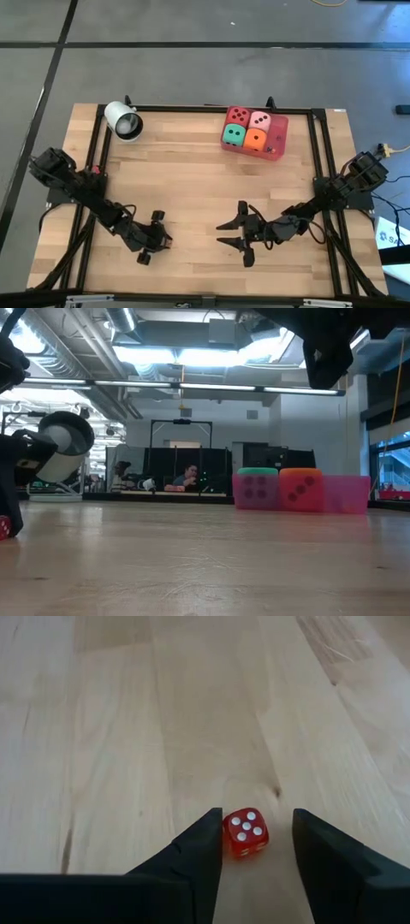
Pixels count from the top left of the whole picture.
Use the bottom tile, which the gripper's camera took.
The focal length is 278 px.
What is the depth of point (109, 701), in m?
0.160
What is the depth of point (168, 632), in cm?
19.1
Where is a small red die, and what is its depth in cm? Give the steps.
Location: (246, 832)
Endpoints: (238, 810), (252, 853)
Size in the image = sqrt((252 - 238)^2 + (853 - 810)^2) = 45 px
Actual size: about 1.9 cm
Depth = focal length * actual size / size in the image = 278 * 1.9 / 45 = 11.7 cm
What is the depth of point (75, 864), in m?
0.116
